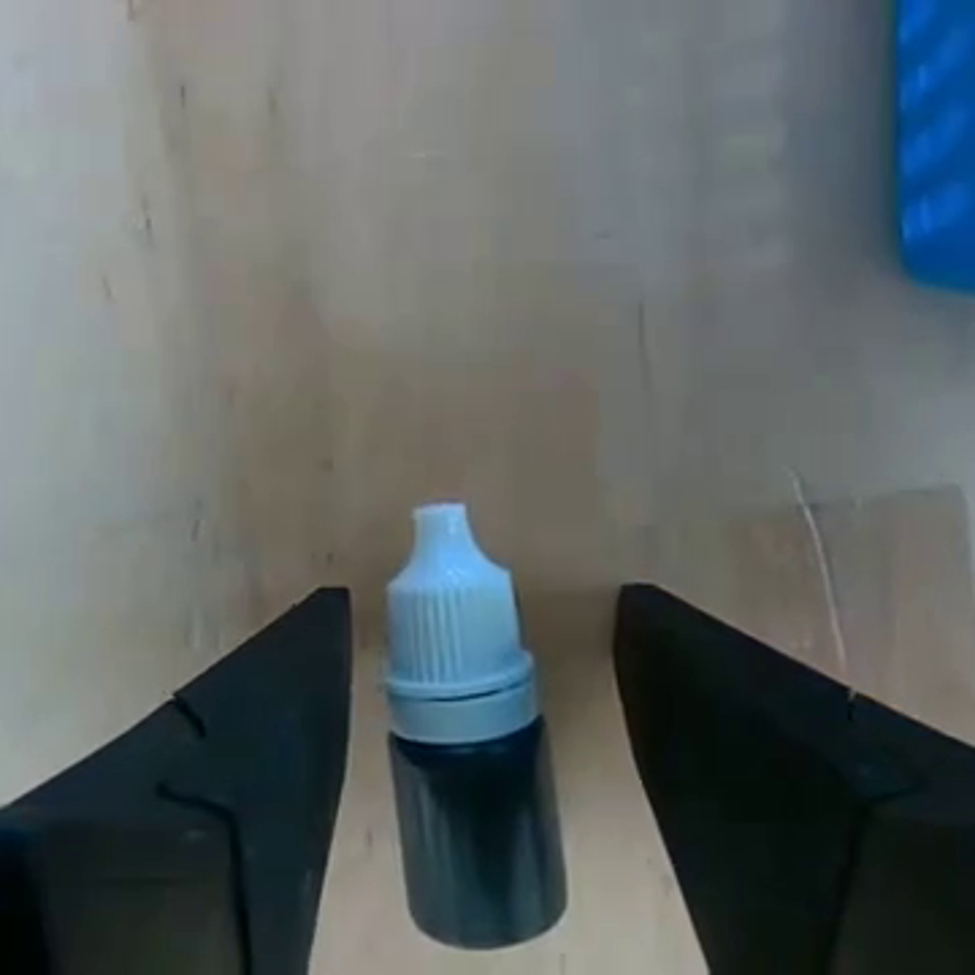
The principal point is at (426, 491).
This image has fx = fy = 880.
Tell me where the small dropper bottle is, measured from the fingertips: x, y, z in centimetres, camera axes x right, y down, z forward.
(-0.5, 1.1, -1.5)

